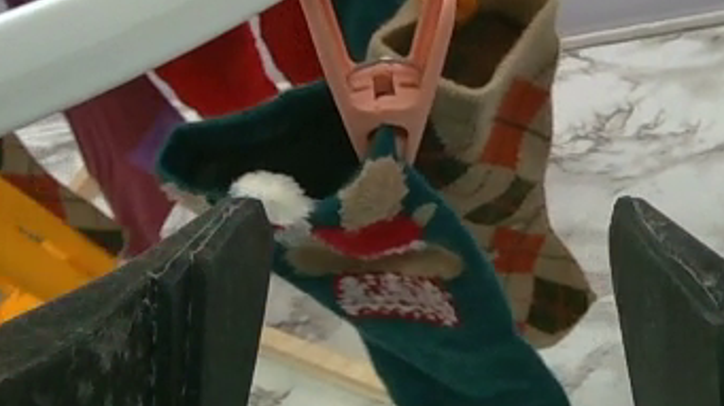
Are the gripper fingertips closer than 0.14 m to the dark teal sock at (378, 254)? Yes or no?
Yes
By how much should the gripper move forward to bring its tips level with the orange clip at (378, 94) (metres)? Digits only.
0.057
left or right to line up w/ the orange clip at (378, 94)?
left
